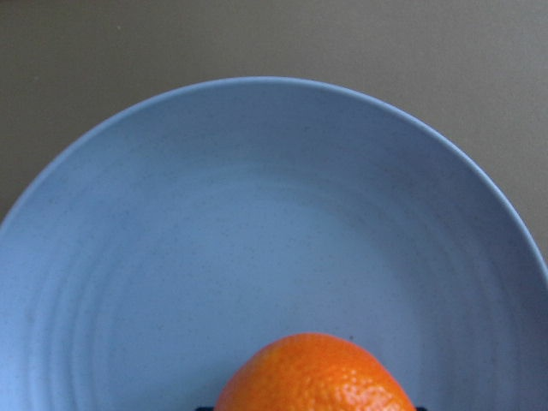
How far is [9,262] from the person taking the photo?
0.149 metres

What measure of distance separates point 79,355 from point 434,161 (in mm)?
167

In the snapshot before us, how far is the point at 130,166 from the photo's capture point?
16.0cm

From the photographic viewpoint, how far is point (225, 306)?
0.567ft

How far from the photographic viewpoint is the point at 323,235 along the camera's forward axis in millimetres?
176

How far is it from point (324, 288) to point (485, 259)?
67 millimetres

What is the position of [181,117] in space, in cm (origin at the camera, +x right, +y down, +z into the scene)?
(-3.7, -3.4, 15.6)

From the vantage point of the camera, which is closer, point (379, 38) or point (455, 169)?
point (455, 169)

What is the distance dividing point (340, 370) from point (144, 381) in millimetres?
94

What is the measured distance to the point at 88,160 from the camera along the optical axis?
15.1cm

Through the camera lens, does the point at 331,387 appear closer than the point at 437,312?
Yes

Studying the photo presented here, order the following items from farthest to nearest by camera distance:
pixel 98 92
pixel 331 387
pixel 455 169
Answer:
pixel 98 92
pixel 455 169
pixel 331 387

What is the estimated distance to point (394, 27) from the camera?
0.626 feet

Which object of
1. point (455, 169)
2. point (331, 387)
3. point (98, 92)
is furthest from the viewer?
point (98, 92)

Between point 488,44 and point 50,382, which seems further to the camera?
point 488,44

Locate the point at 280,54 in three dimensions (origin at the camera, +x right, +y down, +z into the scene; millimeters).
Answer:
(3, -71, 189)

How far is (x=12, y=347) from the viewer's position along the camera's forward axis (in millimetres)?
155

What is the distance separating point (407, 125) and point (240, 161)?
0.230ft

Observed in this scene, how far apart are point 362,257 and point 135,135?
0.353 ft

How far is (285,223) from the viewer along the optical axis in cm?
17.6

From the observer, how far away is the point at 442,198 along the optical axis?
6.37 inches

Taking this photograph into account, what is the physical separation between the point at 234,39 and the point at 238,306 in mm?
125

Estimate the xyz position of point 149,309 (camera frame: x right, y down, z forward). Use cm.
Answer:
(-5.5, 4.6, 17.2)
